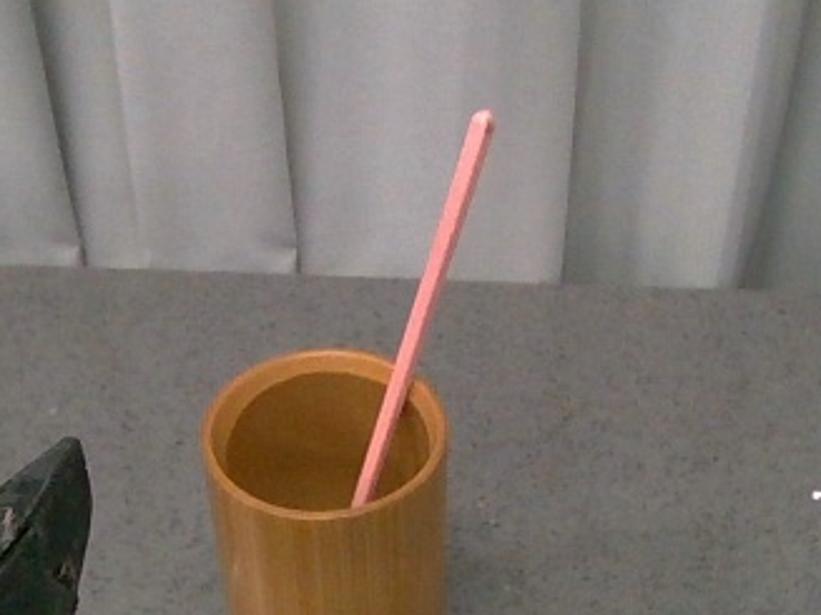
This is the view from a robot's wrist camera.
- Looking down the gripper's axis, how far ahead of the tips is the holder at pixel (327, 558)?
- ~141 mm.
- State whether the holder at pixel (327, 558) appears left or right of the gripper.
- Left.
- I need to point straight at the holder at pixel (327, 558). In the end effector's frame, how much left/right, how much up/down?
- 30 mm to the left; 168 mm down.
